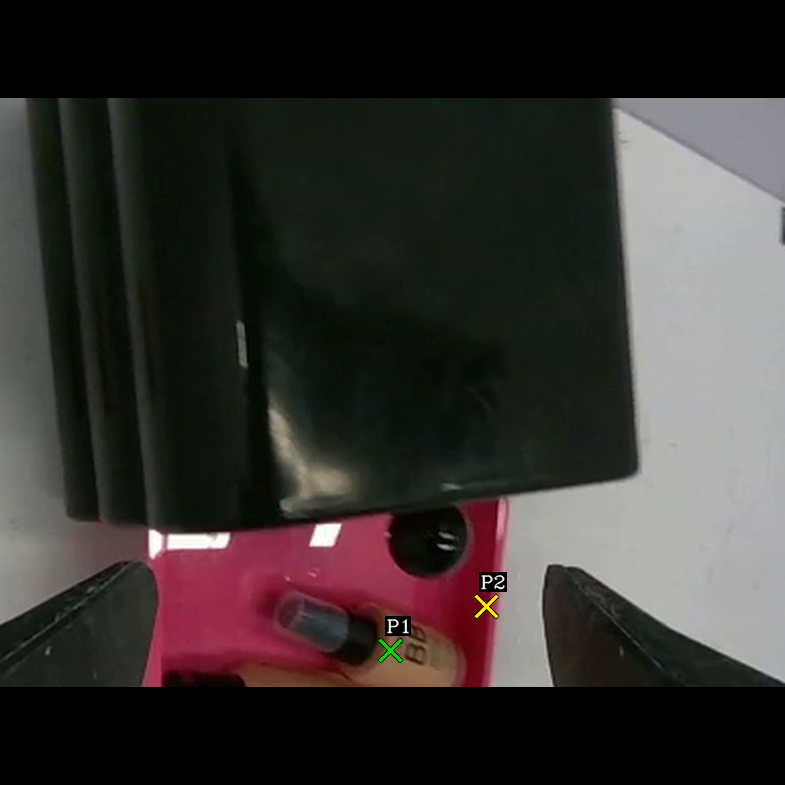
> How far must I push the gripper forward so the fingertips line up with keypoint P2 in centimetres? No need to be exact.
approx. 12 cm
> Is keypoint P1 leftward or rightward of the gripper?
right
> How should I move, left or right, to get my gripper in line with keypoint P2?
right
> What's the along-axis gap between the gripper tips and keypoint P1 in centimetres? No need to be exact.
approx. 9 cm
